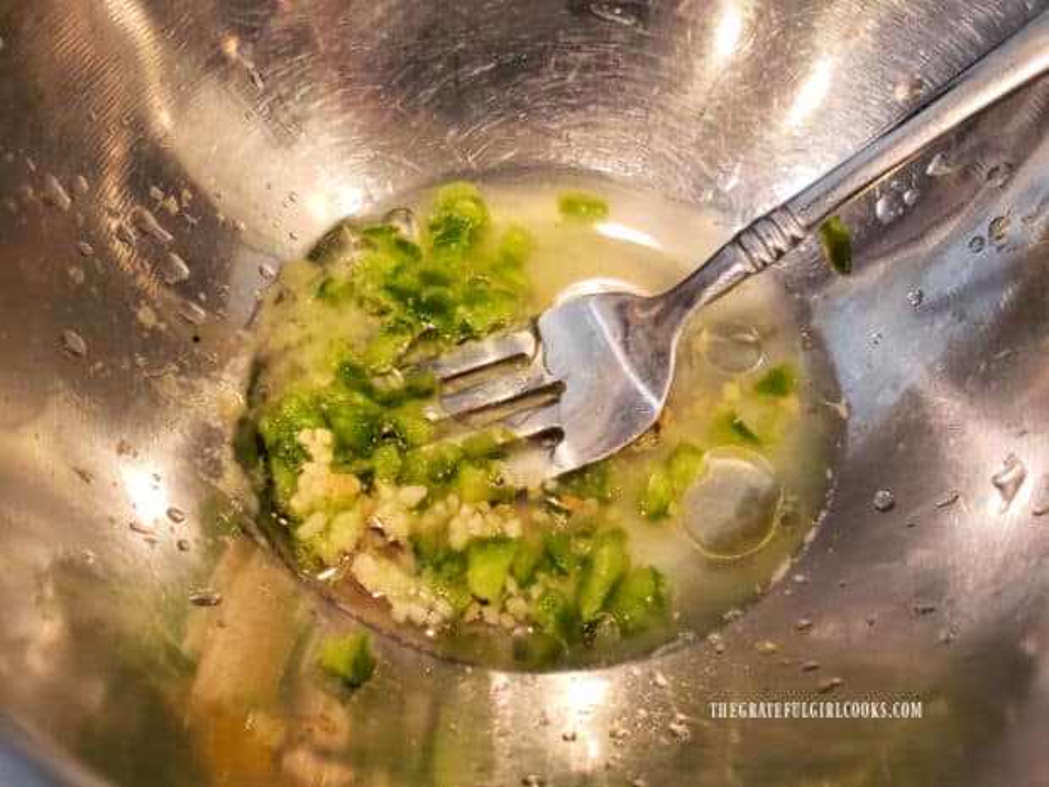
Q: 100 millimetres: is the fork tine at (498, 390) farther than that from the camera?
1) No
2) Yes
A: 2
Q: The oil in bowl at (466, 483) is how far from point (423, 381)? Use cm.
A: 2.1 centimetres
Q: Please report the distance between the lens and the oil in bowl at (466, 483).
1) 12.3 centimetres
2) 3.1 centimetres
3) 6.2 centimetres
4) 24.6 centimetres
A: 4
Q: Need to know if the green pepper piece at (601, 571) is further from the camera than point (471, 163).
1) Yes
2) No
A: 2
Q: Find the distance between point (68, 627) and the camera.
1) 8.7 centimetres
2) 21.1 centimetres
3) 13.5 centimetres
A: 2
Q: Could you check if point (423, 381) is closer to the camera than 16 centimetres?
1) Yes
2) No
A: 2
